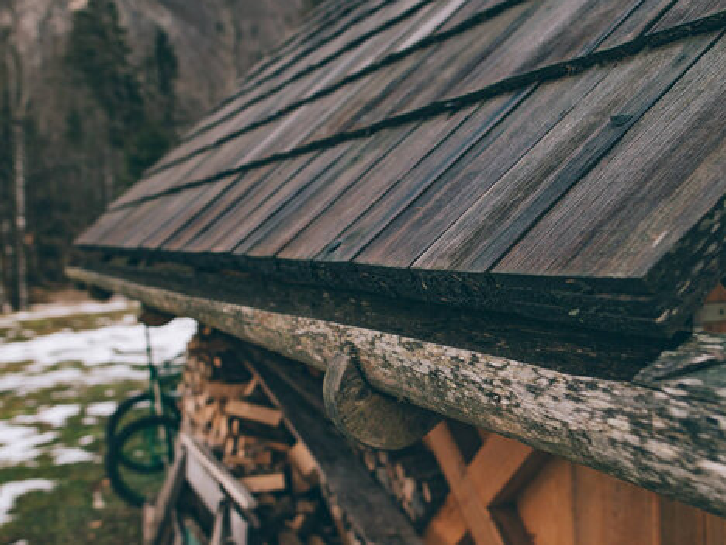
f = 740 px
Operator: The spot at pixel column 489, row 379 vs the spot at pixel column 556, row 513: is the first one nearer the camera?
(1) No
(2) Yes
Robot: (2) Yes
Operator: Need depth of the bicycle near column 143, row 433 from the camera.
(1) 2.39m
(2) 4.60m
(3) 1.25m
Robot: (2) 4.60m
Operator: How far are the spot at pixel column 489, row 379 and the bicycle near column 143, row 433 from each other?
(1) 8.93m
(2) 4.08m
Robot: (2) 4.08m
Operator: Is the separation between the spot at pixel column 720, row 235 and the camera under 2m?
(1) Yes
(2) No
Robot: (1) Yes
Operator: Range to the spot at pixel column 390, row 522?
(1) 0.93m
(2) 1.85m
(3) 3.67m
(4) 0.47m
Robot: (2) 1.85m
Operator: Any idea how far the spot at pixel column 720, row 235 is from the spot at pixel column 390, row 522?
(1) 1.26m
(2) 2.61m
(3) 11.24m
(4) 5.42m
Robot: (1) 1.26m
